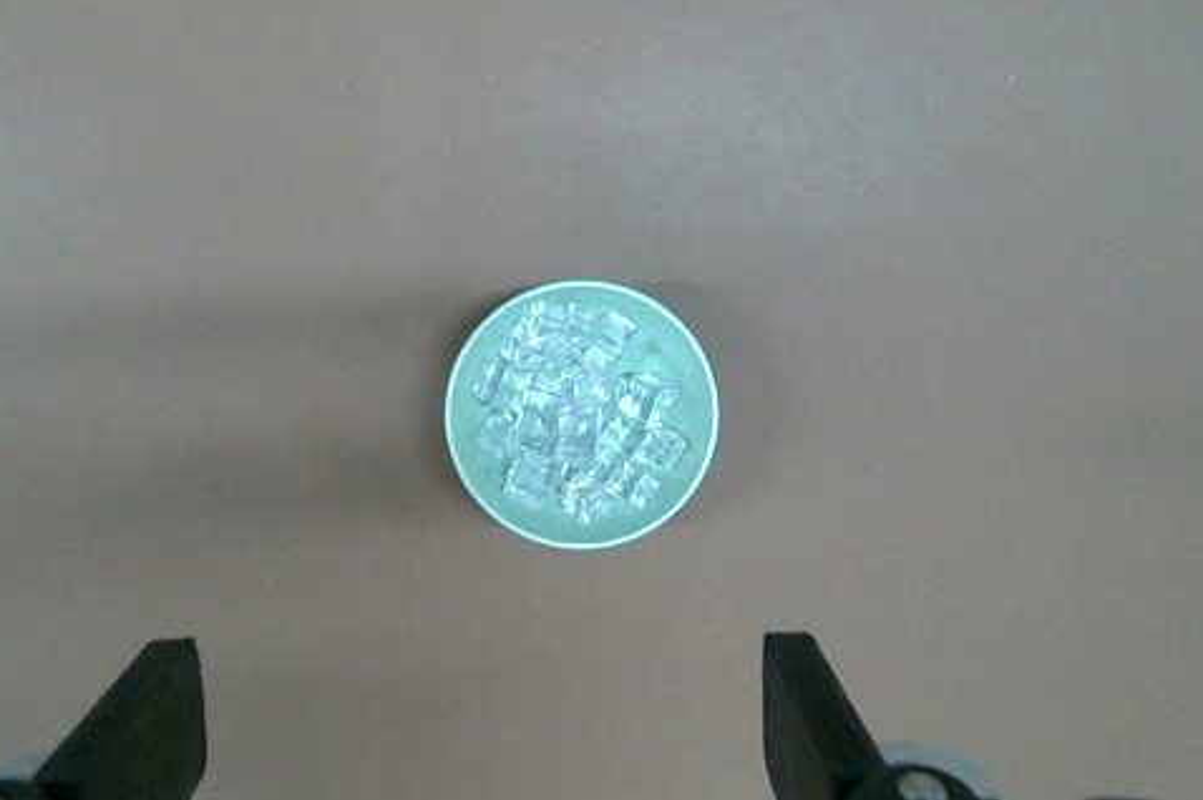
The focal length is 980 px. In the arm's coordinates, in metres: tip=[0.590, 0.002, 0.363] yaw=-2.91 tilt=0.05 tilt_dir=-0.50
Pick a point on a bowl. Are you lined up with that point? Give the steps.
Bowl: at (464, 421)
Where the gripper would land: (545, 360)
Gap right in the picture ≈ -0.042 m
Gap up in the picture ≈ -0.030 m
Picture right, in the arm's axes = (cos(yaw), sin(yaw)) = (cos(-2.91), sin(-2.91)) = (-0.973, -0.230)
Picture up, in the arm's axes = (-sin(yaw), cos(yaw)) = (0.230, -0.973)
Move = gap right × picture right + gap up × picture up = -0.042 × (-0.973, -0.230) + (-0.030) × (0.230, -0.973) = (0.034, 0.039) m
New position = tip + move = (0.590, 0.002) + (0.034, 0.039) = (0.624, 0.041) m
Length of the move = √(0.034² + 0.039²) = 0.052 m
Lined up (within 0.02 m)? 0.052 ≥ 0.02, so no
